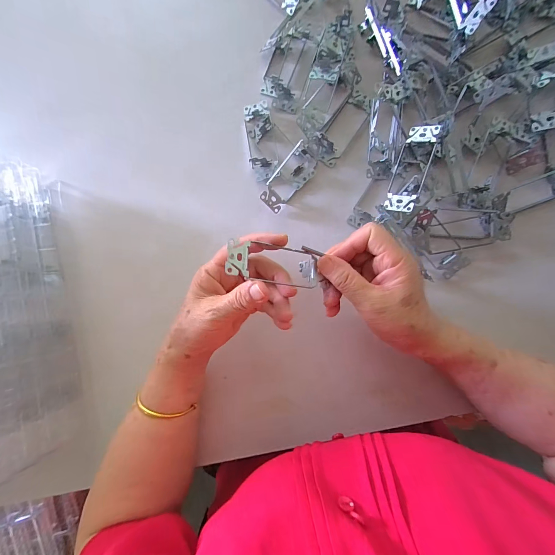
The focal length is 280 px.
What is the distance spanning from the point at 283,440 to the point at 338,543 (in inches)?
6.66

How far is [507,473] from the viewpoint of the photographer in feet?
0.734

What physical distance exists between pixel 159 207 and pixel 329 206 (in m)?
0.229

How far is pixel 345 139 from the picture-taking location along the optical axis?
36.6cm

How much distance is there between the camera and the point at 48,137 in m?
0.401

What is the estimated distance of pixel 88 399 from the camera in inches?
14.39

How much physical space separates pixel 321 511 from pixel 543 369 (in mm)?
246

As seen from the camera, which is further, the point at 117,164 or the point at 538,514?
the point at 117,164

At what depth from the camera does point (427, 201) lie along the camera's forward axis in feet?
1.131

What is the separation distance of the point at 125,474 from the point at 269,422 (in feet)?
0.535

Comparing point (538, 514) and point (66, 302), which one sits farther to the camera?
point (66, 302)

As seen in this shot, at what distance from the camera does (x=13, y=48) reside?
1.364ft

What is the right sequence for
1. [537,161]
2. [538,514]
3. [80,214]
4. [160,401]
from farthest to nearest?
1. [80,214]
2. [537,161]
3. [160,401]
4. [538,514]

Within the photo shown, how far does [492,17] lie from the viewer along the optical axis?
14.19 inches

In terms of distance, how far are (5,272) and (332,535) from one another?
39.2 centimetres

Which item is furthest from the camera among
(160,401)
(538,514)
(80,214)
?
(80,214)

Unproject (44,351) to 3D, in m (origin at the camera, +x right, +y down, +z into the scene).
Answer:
(-0.268, 0.086, 0.324)

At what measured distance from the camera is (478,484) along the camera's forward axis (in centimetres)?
21.0

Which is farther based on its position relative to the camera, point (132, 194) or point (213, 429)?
point (132, 194)

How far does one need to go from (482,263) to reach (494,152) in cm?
13.8

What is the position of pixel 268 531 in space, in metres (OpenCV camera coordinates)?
(-0.007, 0.188, 0.208)

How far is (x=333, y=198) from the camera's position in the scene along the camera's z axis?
0.367 meters

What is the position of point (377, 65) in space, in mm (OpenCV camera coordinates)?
(132, -279, 371)
